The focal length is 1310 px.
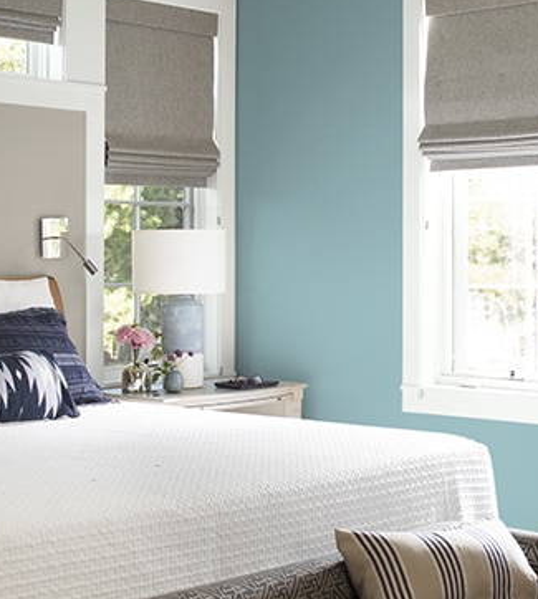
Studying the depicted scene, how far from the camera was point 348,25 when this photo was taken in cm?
556

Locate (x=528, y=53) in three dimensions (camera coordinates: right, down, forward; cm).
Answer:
(99, -94, 493)

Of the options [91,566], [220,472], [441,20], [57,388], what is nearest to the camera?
[91,566]

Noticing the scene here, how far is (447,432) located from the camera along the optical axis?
5.26 metres

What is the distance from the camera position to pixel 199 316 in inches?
222

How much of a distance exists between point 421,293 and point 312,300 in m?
0.60

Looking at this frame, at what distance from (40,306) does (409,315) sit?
150cm

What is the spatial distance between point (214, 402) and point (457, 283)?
3.61 feet

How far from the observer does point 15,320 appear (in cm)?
460

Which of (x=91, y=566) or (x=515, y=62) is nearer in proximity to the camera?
(x=91, y=566)

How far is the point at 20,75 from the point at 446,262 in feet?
6.05

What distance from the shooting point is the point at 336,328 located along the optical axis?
5650mm

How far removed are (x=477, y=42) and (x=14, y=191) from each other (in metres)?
1.90

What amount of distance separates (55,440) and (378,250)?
210cm

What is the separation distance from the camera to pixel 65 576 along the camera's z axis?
2.73 m

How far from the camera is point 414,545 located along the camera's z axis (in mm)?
2995

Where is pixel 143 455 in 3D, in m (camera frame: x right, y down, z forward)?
(-0.33, 0.42, 3.53)

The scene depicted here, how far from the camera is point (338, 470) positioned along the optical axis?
3386 mm

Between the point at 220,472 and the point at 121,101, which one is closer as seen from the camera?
the point at 220,472

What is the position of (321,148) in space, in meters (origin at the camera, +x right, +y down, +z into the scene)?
(0.23, -0.66, 5.68)

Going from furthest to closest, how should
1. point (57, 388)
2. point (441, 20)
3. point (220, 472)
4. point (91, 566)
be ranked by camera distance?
point (441, 20) → point (57, 388) → point (220, 472) → point (91, 566)

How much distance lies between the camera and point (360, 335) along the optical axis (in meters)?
5.56

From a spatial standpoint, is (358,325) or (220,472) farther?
(358,325)
